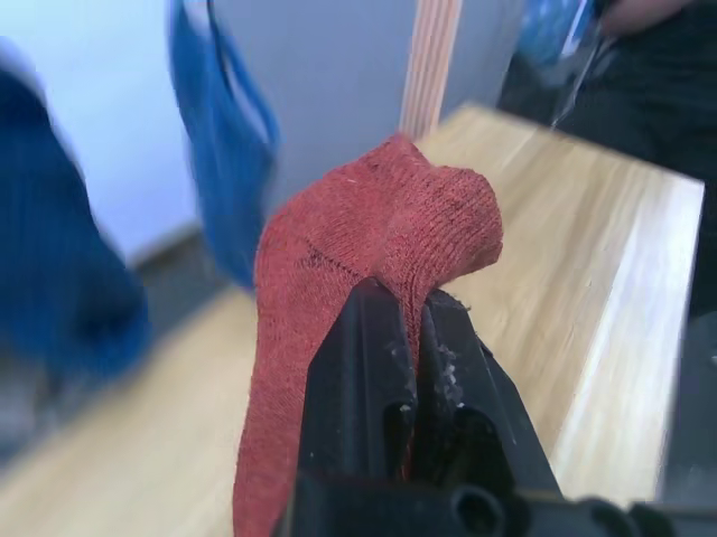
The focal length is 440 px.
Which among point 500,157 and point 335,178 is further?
point 500,157

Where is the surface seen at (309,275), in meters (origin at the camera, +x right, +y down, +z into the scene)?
(-0.012, 0.002, 0.116)

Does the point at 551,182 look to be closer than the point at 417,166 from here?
No

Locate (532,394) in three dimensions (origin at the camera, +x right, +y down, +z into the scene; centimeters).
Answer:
(11.6, 8.4, 28.8)

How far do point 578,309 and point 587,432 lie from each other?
10.2 centimetres

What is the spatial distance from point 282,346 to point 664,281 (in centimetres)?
35.6

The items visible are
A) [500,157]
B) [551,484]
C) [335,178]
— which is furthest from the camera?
[500,157]

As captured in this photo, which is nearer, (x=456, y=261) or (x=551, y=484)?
(x=551, y=484)

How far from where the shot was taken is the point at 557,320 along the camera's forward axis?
329 millimetres

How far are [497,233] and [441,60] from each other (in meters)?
0.450

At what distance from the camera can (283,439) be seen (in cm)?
10.0

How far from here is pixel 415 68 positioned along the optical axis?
1.641 feet

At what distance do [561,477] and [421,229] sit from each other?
22.8 cm

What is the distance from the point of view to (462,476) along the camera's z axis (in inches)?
2.47

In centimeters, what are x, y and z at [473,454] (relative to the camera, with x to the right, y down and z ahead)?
(1.7, 2.7, 6.2)

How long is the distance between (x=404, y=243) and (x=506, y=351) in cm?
25.3

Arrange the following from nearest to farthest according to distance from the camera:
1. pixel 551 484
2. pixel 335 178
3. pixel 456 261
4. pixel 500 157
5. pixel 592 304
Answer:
pixel 551 484
pixel 456 261
pixel 335 178
pixel 592 304
pixel 500 157

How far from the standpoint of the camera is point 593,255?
376 millimetres

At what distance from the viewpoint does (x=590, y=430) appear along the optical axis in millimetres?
267

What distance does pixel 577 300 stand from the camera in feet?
1.120

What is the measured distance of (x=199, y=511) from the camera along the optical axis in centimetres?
25.0

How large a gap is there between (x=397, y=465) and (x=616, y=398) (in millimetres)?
280

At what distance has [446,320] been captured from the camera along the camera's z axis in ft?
0.246
